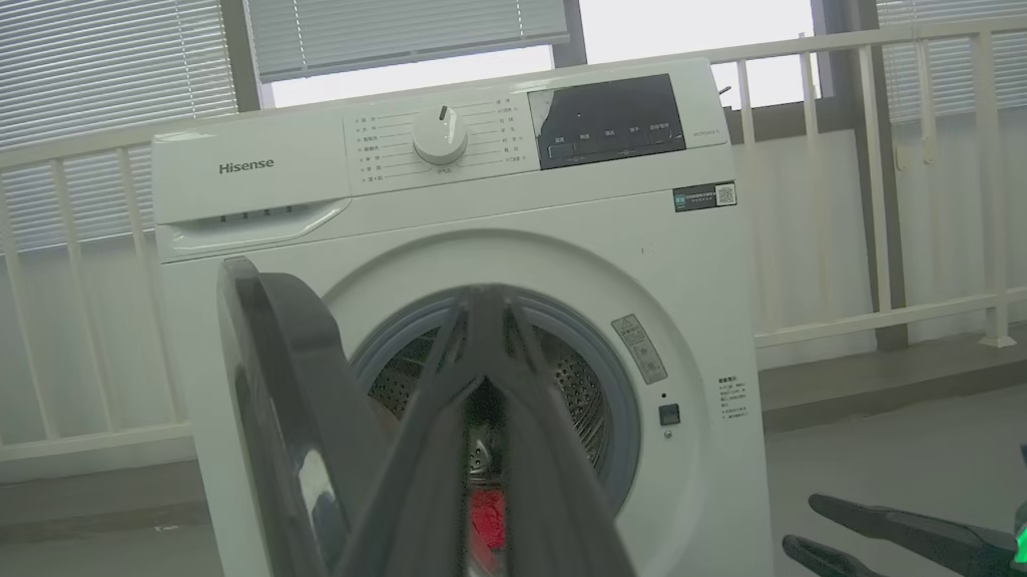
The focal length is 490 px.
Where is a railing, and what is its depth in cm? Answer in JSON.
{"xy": [833, 322], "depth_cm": 143.1}
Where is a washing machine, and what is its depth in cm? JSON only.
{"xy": [539, 183], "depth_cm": 50.8}
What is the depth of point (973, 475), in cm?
97.1
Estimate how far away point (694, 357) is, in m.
0.517
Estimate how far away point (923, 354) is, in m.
1.454
